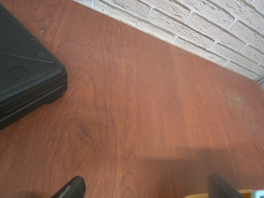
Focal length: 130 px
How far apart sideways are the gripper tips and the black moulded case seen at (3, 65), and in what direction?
19.3cm to the left
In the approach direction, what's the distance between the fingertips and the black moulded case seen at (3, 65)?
11.7cm
